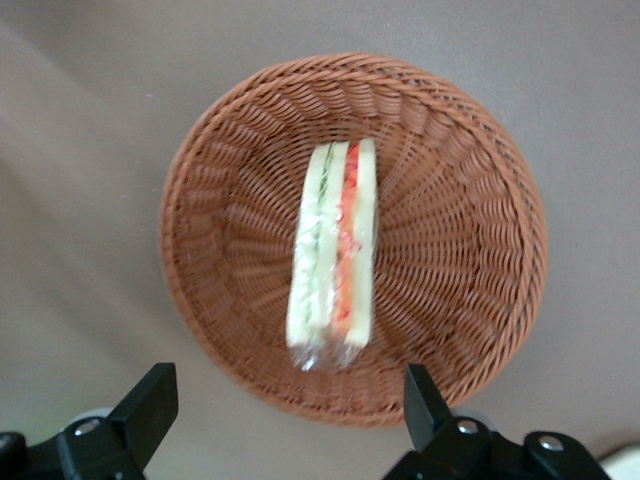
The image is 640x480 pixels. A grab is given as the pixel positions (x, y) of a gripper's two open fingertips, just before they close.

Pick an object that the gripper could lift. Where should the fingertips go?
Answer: [[284, 265], [387, 272]]

